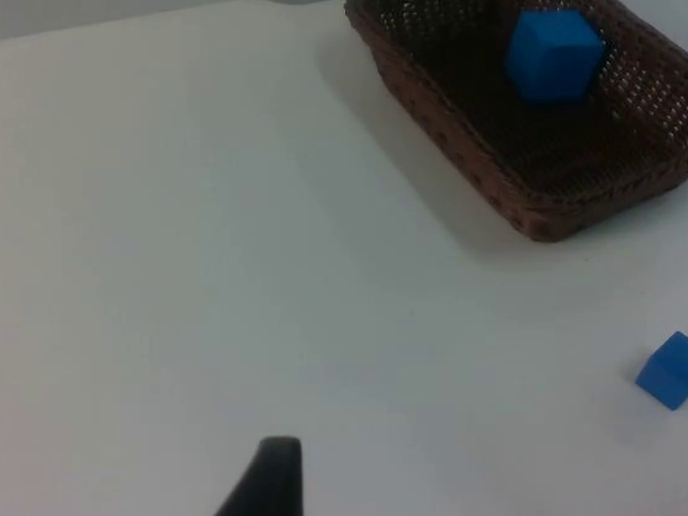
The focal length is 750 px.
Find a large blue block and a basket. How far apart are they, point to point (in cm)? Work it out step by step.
Large blue block: pixel (552, 54), depth ≈ 57.4 cm
Basket: pixel (454, 118), depth ≈ 51.9 cm
Difference in the image plane ≈ 10.2 cm
Depth difference = 57.4 - 51.9 = 5.5 cm
Distance = sqrt(difference in the image plane^2 + depth difference^2) = sqrt(10.2^2 + 5.5^2) = 11.6 cm
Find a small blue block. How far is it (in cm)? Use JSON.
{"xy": [675, 370], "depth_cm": 43.2}
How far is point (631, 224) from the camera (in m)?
0.545
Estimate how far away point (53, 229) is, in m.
0.540
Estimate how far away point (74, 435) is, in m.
0.435
